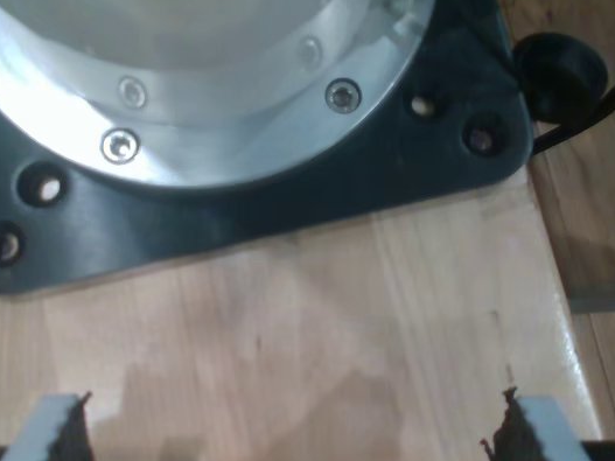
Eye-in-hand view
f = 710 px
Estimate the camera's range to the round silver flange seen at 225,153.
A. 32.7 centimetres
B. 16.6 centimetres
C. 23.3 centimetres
B
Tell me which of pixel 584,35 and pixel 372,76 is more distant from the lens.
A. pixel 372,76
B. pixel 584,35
B
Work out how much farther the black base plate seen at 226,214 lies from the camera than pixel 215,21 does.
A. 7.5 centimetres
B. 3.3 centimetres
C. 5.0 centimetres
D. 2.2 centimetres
C
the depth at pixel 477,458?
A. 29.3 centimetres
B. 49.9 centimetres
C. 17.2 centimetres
C
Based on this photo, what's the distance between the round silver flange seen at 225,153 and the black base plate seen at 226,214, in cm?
1.7 centimetres
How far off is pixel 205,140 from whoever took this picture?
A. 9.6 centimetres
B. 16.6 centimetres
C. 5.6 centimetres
B
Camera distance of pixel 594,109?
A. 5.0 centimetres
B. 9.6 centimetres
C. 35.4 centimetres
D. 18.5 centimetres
D
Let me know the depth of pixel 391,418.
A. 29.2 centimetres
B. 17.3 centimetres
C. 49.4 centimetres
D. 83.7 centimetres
B
